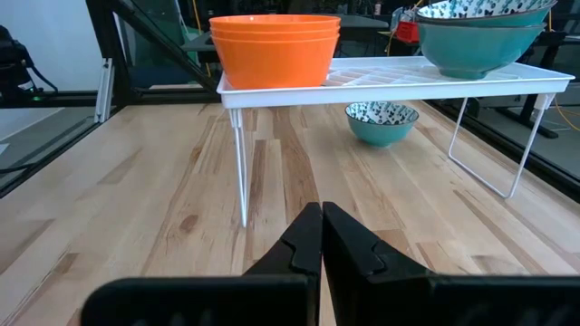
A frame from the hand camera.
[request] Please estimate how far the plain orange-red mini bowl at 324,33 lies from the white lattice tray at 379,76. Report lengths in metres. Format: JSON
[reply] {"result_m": 0.102}
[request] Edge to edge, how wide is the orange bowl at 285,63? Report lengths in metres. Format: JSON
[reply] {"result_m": 0.040}
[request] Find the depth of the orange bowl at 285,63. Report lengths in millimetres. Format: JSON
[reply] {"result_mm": 257}
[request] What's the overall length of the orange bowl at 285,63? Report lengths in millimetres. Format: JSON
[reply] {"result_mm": 104}
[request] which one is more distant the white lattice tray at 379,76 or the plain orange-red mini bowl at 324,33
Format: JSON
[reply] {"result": "white lattice tray"}
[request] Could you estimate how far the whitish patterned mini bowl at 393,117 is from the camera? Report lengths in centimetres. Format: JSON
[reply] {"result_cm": 51.2}
